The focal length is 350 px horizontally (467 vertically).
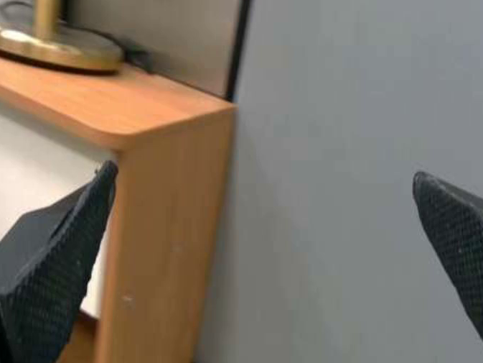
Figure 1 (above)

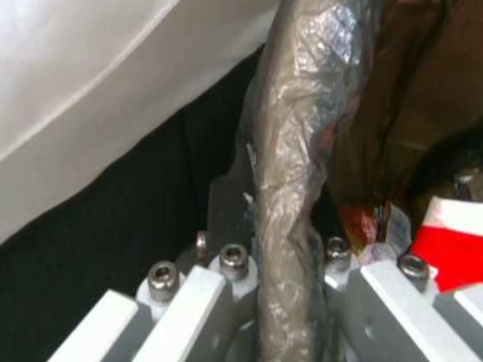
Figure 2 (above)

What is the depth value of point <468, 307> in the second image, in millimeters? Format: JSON {"answer_mm": 76}
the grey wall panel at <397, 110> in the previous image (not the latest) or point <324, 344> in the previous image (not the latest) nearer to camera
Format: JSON {"answer": "grey wall panel at <397, 110> in the previous image (not the latest)"}
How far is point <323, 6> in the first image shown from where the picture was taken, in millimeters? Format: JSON {"answer_mm": 546}
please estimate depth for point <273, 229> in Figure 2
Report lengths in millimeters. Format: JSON {"answer_mm": 84}
